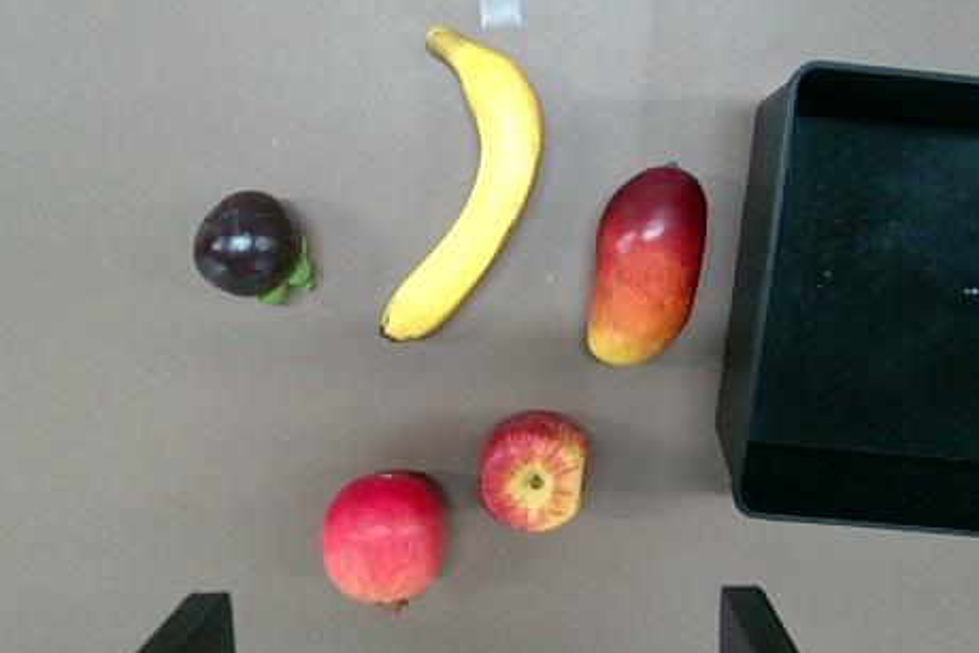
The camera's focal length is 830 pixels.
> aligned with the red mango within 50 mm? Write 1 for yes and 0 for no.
0
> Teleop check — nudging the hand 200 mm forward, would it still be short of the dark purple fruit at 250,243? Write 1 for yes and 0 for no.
1
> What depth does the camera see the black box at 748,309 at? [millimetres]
459
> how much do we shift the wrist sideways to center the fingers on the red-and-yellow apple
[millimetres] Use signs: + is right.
9
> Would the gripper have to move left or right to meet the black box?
right
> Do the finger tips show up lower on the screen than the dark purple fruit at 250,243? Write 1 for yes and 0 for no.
1
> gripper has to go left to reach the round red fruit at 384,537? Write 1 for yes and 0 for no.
1
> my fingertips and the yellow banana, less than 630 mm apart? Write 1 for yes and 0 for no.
1
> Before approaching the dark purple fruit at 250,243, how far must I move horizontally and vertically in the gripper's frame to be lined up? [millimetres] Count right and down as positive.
[-151, -65]
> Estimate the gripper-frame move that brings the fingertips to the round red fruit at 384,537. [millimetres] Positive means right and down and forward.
[-79, 107, 312]
